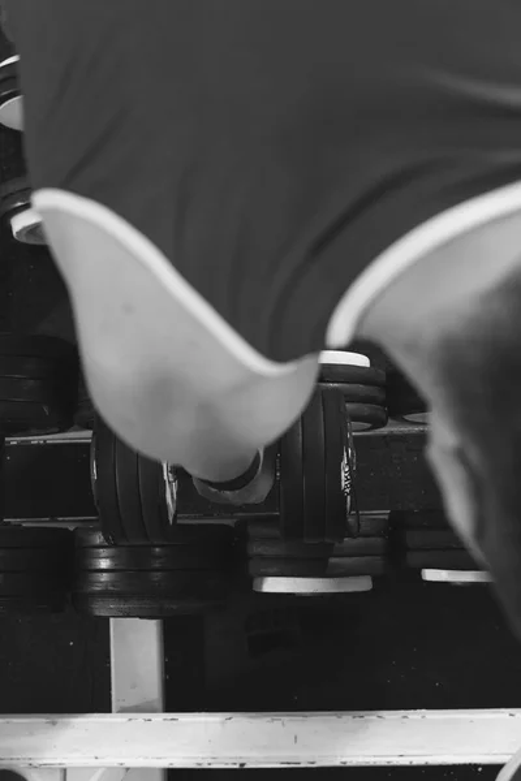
How far does the stack of weight plates at column 154, row 573 lie from the point of view of this shot? Use a full sentence. In camera coordinates, the stack of weight plates at column 154, row 573 has a depth of 150.5cm.
what depth is pixel column 197, row 95 at
Use a full sentence. The depth of pixel column 197, row 95 is 86.9cm.
What is the depth value of pixel column 158, row 51? Use a full sentence. From the lens, pixel column 158, row 51 is about 87.7cm away.
